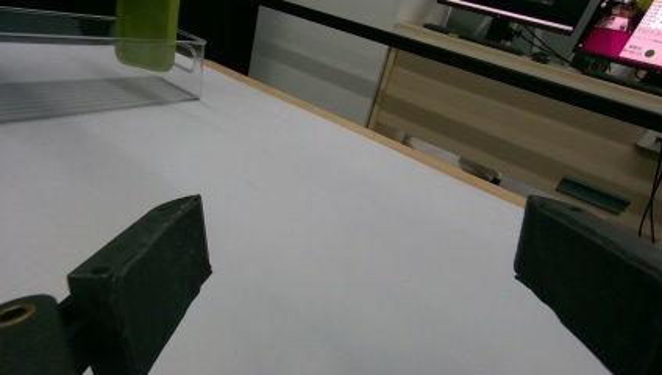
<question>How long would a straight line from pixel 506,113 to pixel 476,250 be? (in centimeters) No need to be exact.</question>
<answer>119 centimeters.</answer>
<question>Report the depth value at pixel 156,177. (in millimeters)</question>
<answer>273 millimeters.</answer>
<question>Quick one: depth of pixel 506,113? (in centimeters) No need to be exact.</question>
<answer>128 centimeters.</answer>
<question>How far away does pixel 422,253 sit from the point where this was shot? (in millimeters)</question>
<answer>263 millimeters.</answer>
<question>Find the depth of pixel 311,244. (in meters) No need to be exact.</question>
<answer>0.24 meters.</answer>
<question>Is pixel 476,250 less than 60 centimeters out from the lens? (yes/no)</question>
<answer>Yes.</answer>
